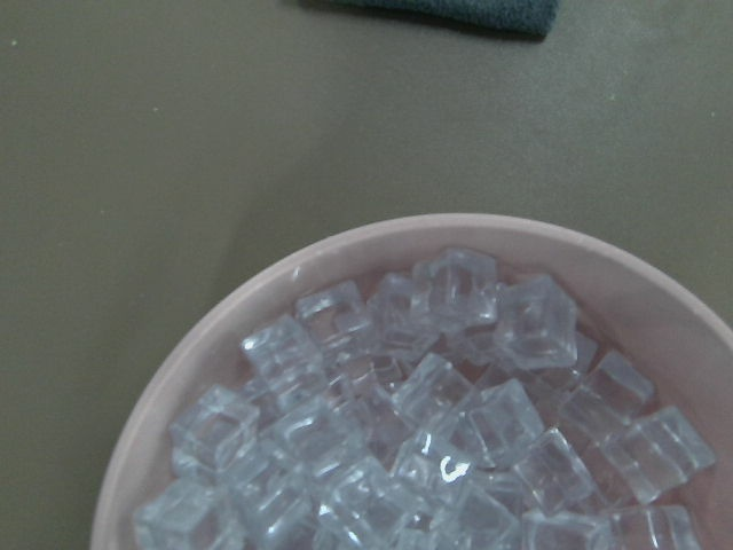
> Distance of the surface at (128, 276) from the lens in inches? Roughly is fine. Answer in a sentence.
The scene depth at the surface at (128, 276) is 10 inches.
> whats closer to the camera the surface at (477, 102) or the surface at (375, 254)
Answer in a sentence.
In this photo, of the surface at (477, 102) and the surface at (375, 254), the one closer to the camera is the surface at (375, 254).
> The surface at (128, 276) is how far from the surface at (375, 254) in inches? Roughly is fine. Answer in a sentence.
From the surface at (375, 254) to the surface at (128, 276) it is 6 inches.
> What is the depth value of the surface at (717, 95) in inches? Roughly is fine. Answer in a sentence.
The scene depth at the surface at (717, 95) is 10 inches.
